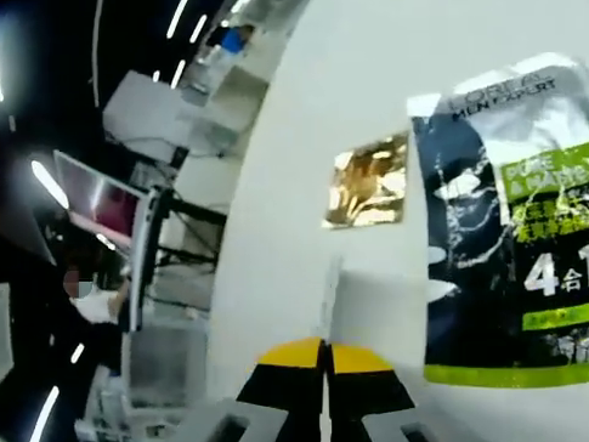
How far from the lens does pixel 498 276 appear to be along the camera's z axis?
0.078 metres

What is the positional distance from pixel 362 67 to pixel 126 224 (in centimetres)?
58.0

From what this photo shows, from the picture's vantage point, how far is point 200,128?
11.685 ft

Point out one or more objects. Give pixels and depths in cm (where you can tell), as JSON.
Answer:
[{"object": "white sachet", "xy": [330, 283]}, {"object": "black-and-green sachet", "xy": [543, 224], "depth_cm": 6.6}, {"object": "gold sachet", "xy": [367, 180], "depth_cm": 16.8}]

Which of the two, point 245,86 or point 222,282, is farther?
point 245,86

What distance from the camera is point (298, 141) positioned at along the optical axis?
0.915 feet

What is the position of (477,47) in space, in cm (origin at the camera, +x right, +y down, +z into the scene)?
(11.7, -11.8, 11.0)

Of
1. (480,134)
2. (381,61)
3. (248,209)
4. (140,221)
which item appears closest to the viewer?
(480,134)

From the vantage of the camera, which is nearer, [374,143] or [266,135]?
[374,143]

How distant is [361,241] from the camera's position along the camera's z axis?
15.7 centimetres

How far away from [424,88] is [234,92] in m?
3.396

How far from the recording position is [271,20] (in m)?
1.338

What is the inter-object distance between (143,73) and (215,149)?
2155 millimetres

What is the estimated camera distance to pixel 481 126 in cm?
9.9

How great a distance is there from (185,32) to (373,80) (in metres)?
5.123

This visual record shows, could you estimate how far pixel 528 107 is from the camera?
0.076 meters

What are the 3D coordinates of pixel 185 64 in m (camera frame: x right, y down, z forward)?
(-2.067, -2.769, 3.725)

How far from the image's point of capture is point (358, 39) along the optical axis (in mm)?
247
